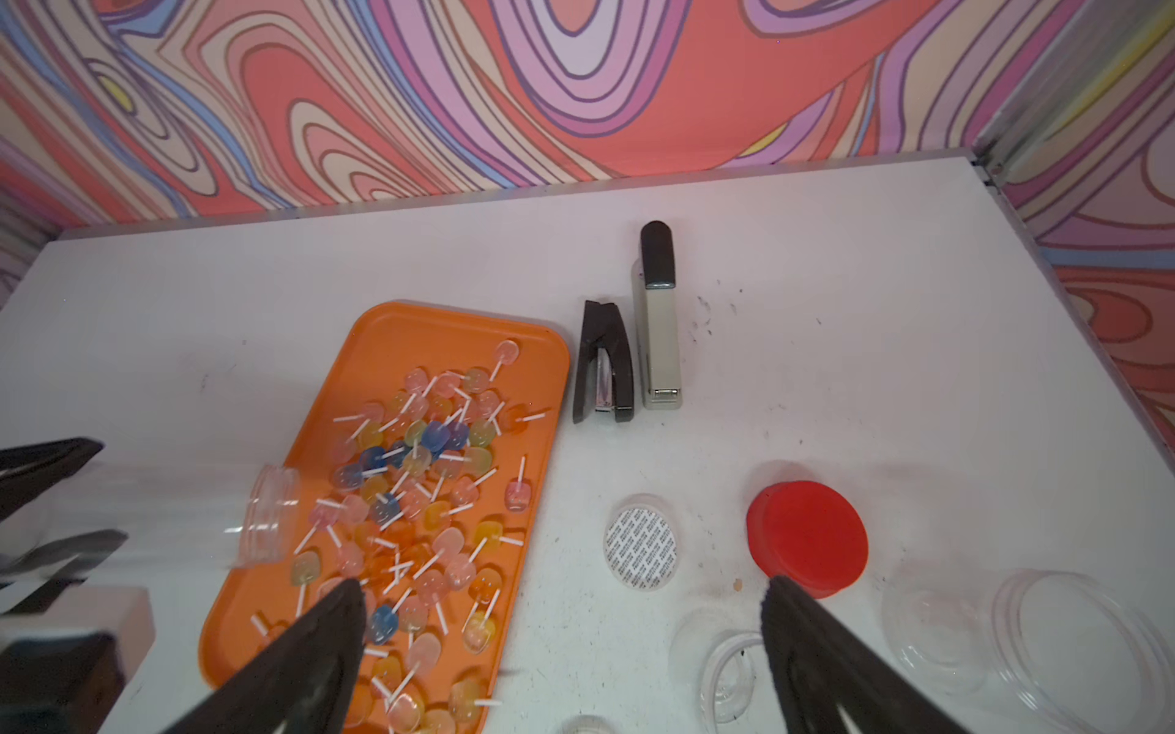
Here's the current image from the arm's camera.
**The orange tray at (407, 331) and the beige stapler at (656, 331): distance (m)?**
0.244 m.

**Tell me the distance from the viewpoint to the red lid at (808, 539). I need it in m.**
0.272 m.

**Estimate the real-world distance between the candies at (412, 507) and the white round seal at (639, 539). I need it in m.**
0.181 m.

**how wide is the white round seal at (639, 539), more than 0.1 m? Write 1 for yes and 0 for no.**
0

